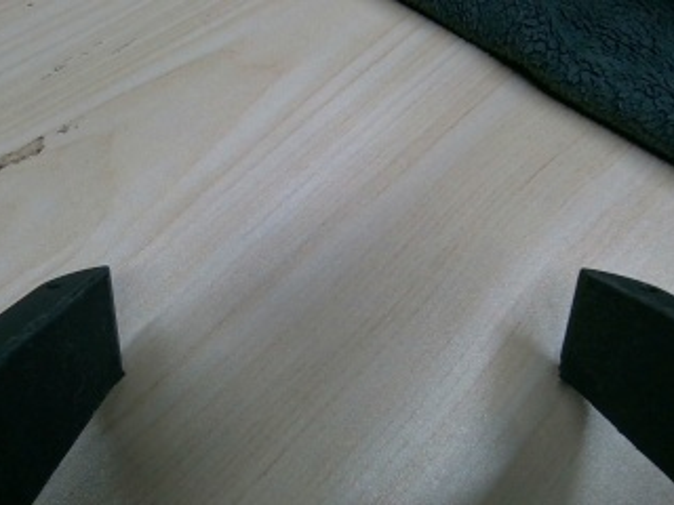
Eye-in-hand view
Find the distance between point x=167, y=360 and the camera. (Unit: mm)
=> I'd say 95 mm.
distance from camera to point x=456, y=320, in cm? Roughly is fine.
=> Approximately 10 cm.
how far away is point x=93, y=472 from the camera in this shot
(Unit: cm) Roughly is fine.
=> Roughly 8 cm from the viewpoint.
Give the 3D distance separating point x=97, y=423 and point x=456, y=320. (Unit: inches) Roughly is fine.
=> Close to 3 in.
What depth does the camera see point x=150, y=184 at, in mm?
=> Close to 114 mm.
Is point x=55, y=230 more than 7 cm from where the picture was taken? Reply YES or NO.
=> YES
